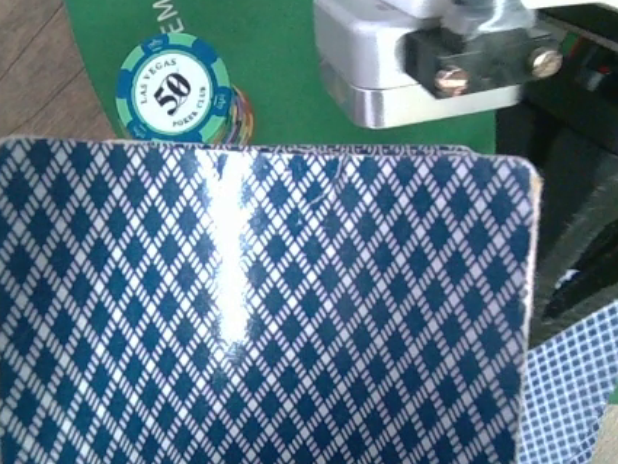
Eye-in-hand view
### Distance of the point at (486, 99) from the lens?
I'd estimate 12.3 cm.

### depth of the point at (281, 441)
Its depth is about 6.1 cm.

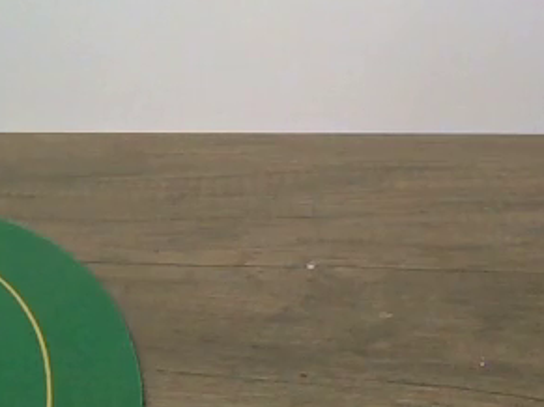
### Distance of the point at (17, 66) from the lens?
I'd estimate 53.2 cm.

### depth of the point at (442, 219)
Its depth is about 39.5 cm.

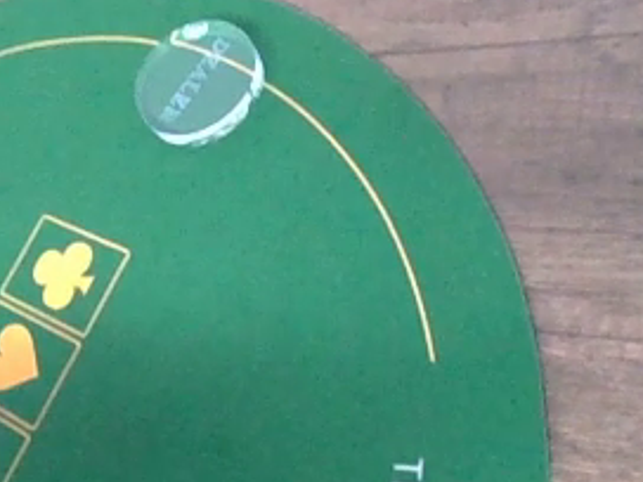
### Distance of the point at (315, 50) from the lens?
I'd estimate 41.3 cm.

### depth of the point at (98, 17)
Its depth is about 46.2 cm.

